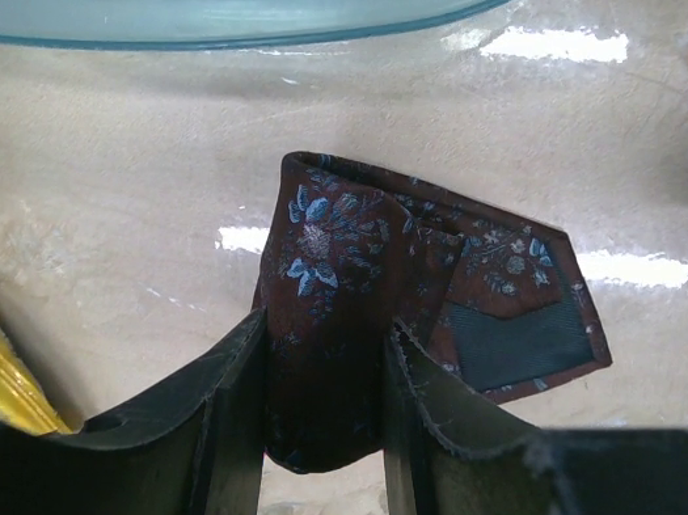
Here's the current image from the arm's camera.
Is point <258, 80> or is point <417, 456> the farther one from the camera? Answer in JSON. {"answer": "point <258, 80>"}
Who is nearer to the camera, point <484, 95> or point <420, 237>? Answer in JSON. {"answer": "point <420, 237>"}
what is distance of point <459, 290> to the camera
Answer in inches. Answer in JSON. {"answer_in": 7.5}
